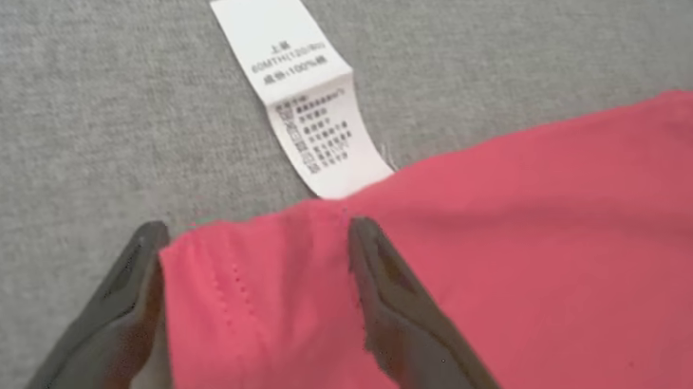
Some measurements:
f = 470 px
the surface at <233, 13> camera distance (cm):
12.2
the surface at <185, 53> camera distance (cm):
11.3
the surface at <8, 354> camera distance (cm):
8.3
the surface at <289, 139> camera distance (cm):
12.1
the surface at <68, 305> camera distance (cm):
9.0
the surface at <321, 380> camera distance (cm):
10.8
